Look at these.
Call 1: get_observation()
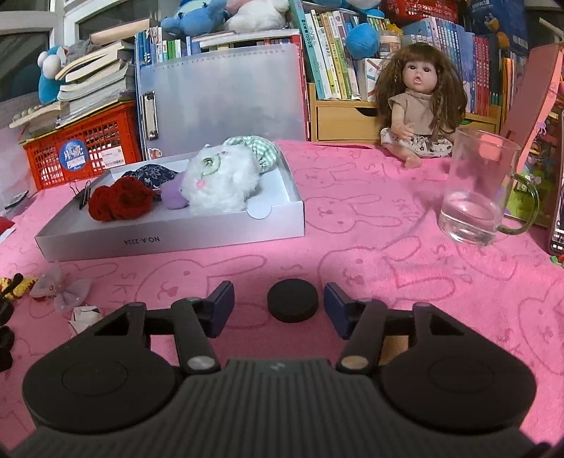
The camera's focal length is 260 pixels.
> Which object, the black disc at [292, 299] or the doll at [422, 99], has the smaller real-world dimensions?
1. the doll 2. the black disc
2
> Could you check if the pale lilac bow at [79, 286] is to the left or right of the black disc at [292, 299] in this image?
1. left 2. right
1
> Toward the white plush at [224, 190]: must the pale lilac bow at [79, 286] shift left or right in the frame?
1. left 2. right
2
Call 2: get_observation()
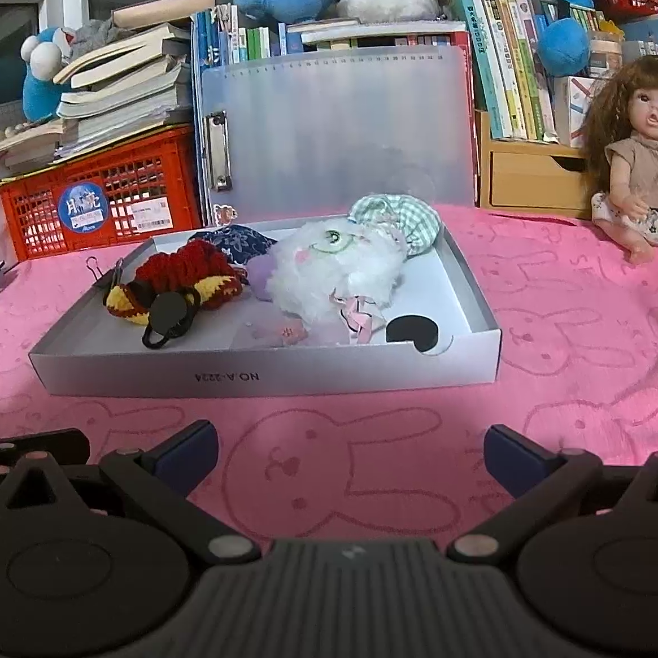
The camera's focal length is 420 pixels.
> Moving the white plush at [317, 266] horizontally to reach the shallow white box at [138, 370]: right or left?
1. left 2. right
1
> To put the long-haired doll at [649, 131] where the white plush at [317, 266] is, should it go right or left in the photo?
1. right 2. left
2
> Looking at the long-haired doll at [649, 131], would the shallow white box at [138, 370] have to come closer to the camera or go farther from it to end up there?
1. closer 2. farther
2
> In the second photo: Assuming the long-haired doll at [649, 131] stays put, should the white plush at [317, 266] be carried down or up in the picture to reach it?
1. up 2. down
1
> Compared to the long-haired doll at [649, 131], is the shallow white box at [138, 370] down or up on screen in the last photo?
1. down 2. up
1
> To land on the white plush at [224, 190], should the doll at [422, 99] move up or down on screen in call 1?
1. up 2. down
2
